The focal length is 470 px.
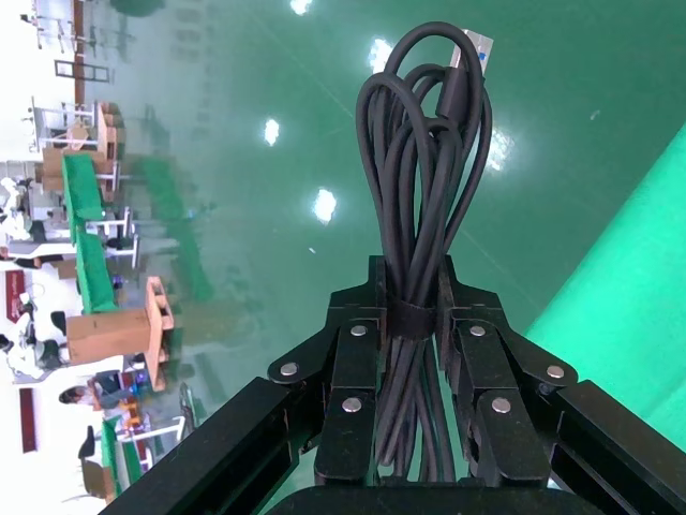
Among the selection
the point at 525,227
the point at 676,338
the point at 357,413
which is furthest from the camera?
the point at 525,227

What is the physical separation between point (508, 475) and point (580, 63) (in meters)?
0.430

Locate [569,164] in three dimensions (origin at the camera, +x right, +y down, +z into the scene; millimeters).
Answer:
(212, -87, 420)

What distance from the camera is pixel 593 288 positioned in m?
0.373

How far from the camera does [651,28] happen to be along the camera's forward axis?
0.350 meters

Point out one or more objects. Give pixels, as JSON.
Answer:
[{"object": "data cable", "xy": [421, 161]}]

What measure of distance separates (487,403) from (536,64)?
17.22 inches

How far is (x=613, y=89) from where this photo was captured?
0.380 meters

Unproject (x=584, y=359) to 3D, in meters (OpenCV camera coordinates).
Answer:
(0.208, 0.088, 0.383)

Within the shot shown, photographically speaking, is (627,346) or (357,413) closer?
(357,413)

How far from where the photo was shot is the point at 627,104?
1.216 feet

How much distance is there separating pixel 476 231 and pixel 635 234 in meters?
0.194

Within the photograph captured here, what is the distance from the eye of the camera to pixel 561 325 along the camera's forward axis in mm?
399

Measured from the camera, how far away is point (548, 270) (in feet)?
1.474

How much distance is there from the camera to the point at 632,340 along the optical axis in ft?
1.146

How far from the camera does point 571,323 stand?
0.390 meters

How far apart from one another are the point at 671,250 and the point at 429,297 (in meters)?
0.275

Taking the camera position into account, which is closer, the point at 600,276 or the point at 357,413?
the point at 357,413
